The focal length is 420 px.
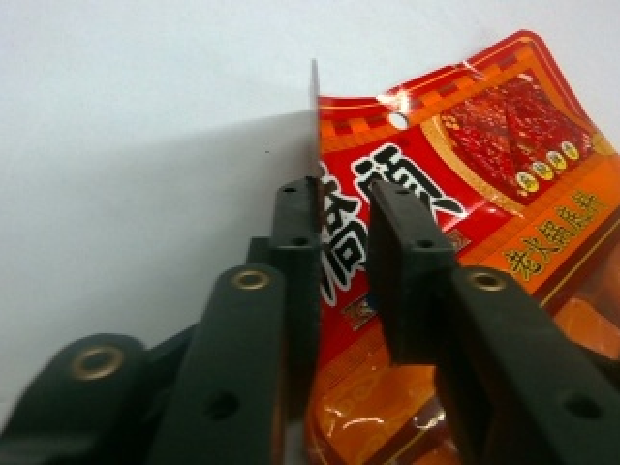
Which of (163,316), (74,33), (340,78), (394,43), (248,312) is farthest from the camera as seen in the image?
(394,43)

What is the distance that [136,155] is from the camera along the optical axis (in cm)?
10.6

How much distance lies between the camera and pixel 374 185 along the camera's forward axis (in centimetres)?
10.3

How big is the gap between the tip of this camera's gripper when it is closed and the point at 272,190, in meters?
0.020

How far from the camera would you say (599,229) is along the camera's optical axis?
134 mm

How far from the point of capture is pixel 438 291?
0.077 meters

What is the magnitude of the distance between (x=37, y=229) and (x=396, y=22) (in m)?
0.152

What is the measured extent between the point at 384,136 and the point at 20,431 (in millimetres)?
115

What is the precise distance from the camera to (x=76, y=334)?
0.085 metres

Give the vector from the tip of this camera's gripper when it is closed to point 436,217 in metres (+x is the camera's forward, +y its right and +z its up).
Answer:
(0.016, 0.031, 0.000)

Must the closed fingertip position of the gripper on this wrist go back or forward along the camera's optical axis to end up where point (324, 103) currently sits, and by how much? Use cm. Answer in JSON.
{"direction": "forward", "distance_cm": 2.7}

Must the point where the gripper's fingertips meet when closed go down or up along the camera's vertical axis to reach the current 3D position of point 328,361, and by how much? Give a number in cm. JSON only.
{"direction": "down", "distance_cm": 3.3}

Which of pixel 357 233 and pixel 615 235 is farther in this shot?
pixel 615 235

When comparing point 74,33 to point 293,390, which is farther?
point 74,33

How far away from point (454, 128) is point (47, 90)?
12.3 cm

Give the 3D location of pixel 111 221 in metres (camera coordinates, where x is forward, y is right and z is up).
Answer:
(0.097, -0.045, 0.002)

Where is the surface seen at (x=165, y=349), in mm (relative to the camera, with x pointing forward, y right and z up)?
(67, -23, -19)

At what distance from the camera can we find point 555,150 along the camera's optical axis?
0.513ft

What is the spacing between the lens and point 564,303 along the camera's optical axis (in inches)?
4.39

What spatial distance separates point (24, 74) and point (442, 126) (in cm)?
12.4

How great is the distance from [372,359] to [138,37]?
0.110 m

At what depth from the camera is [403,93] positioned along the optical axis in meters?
0.148

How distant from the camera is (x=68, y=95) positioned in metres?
0.107

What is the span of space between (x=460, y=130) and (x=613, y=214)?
5.9 cm

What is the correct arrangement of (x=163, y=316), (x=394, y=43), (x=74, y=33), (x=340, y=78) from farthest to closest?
(x=394, y=43) > (x=340, y=78) > (x=74, y=33) > (x=163, y=316)

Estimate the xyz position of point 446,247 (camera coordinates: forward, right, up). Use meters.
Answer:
(0.076, 0.025, -0.003)

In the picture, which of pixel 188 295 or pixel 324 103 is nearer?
pixel 188 295
